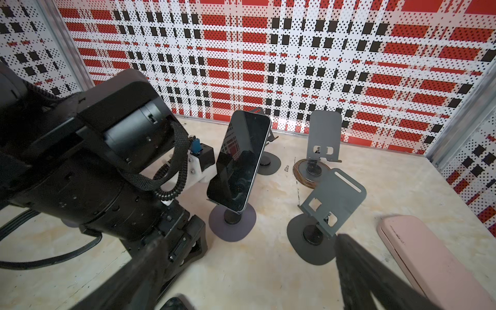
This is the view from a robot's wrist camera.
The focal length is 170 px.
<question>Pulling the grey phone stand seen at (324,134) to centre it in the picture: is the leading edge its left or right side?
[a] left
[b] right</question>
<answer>a</answer>
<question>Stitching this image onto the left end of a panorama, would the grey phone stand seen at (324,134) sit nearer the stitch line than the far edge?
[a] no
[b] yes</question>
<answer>b</answer>
